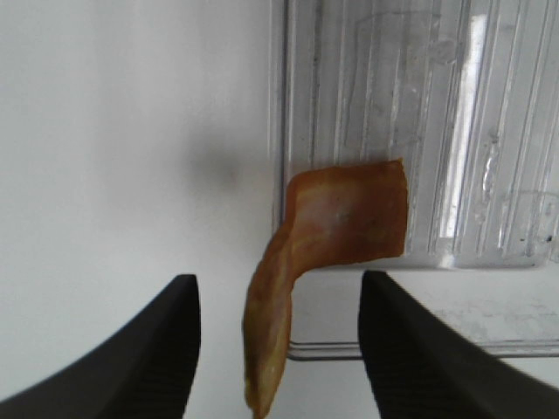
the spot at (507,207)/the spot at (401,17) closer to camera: The spot at (401,17)
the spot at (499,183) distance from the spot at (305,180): 0.083 m
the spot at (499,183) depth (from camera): 0.184 m
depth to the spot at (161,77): 0.164 m
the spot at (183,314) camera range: 0.101 m
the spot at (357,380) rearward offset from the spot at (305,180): 0.035 m
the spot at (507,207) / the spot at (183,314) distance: 0.150 m
